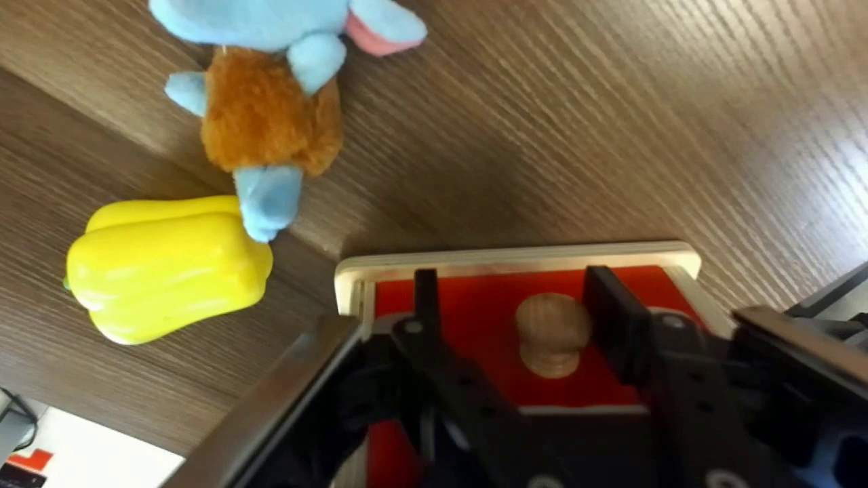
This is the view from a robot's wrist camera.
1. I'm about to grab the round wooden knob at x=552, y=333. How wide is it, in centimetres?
about 2.2 cm
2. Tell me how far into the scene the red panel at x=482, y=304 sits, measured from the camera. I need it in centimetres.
about 18.4 cm
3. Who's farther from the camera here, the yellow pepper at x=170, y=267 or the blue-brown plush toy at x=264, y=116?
the yellow pepper
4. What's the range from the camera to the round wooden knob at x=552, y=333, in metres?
about 0.155 m
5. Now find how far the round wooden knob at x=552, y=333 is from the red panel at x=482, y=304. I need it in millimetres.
about 35 mm
